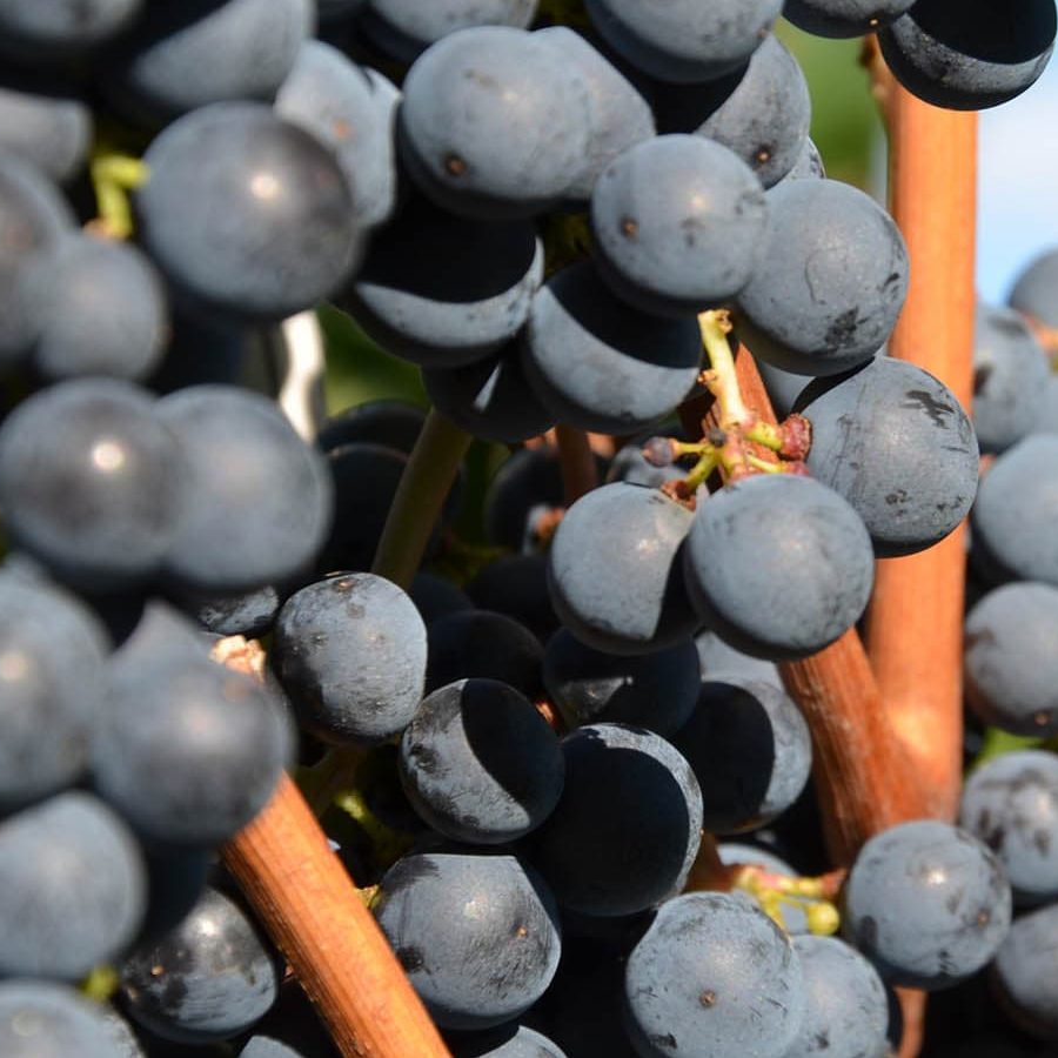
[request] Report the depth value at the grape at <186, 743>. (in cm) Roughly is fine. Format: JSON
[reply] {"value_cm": 21}
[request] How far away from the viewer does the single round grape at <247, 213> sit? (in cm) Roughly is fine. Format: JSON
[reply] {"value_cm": 22}
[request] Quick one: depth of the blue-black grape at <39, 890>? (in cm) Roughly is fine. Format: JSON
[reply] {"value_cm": 21}
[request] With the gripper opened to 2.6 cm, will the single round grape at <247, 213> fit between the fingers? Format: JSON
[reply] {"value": true}
